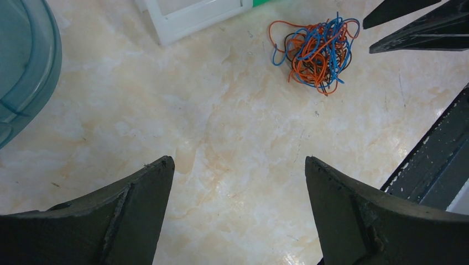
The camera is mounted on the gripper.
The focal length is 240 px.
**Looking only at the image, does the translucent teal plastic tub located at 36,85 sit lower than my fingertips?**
No.

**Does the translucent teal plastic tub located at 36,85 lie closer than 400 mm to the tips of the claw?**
Yes.

